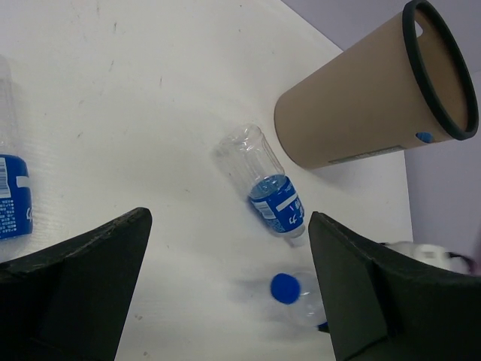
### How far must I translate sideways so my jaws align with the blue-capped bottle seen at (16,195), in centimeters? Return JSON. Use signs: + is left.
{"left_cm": 17.6}

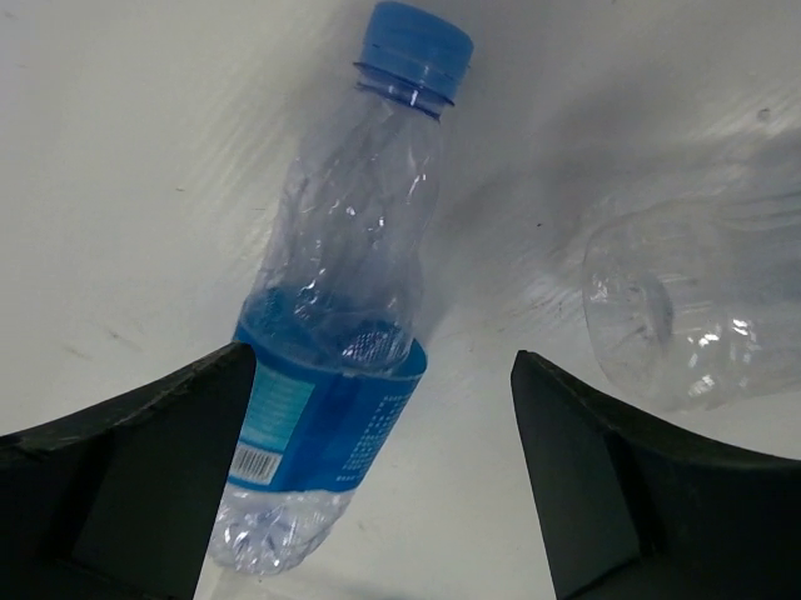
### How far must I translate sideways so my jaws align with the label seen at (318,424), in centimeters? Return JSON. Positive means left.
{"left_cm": 2.2}

